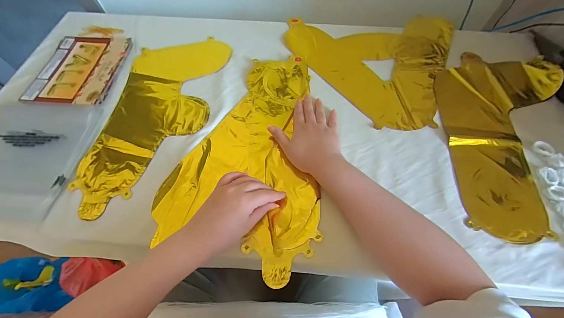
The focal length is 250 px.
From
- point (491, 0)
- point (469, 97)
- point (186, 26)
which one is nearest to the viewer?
point (469, 97)

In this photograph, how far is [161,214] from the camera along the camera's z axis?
39.1 centimetres

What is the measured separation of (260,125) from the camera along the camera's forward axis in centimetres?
47.1

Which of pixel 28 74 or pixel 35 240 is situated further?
pixel 28 74

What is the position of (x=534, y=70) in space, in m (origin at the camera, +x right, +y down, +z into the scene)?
(0.538, -0.189, 0.523)

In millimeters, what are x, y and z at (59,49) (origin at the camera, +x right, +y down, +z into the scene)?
(-519, -254, 572)

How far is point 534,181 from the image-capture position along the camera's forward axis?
1.347 feet

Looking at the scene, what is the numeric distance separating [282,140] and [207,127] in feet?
0.503

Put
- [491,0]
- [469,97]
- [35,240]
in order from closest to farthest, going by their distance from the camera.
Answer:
[35,240] < [469,97] < [491,0]

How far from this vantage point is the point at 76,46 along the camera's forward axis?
1.876 ft

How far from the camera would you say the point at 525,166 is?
42.6 cm

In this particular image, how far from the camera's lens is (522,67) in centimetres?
53.7

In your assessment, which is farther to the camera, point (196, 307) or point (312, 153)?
point (196, 307)

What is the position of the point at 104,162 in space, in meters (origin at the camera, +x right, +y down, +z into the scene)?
(-0.318, 0.006, 0.438)

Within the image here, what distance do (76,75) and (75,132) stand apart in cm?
15.9

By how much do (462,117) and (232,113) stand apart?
481 mm

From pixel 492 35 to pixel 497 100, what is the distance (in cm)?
25.8

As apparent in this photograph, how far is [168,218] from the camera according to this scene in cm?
38.7

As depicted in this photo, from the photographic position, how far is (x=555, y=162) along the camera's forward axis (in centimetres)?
41.4

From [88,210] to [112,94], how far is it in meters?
0.249

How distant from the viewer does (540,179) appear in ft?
1.334

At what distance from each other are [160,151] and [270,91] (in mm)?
244
